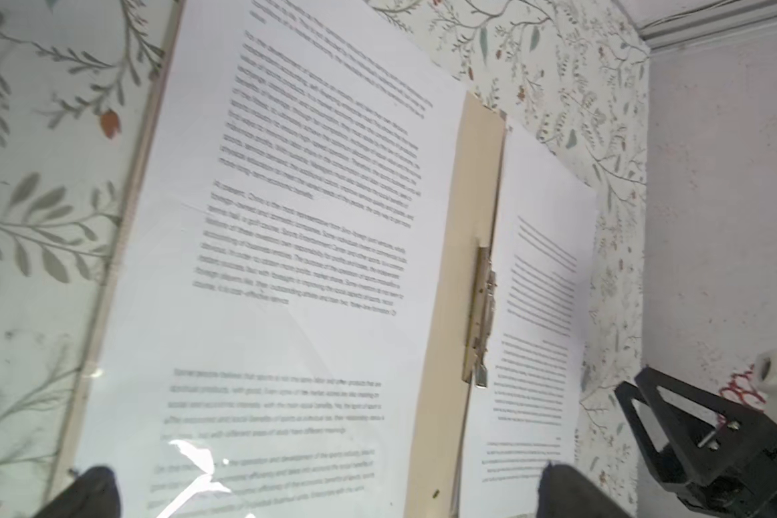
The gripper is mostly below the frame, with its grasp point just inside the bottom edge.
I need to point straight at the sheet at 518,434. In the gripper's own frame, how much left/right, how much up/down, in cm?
Right by 16.7 centimetres and down by 24.4 centimetres.
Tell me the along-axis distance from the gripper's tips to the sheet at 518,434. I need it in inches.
8.7 inches.
